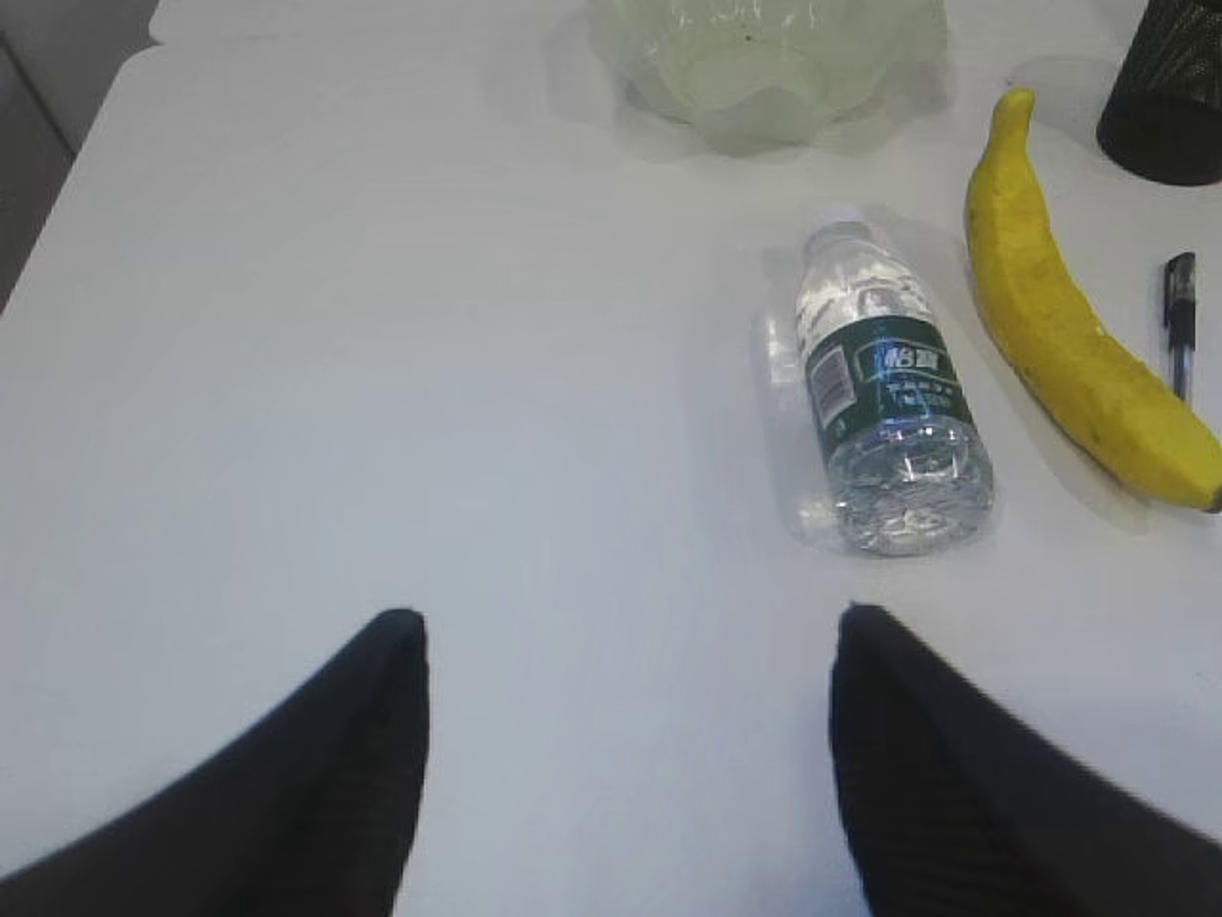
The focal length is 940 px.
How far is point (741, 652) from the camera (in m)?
0.360
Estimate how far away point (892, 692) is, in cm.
9.7
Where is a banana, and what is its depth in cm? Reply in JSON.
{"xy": [1096, 390], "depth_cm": 38.9}
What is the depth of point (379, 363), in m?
0.461
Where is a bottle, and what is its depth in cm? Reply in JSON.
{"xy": [909, 472], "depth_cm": 34.5}
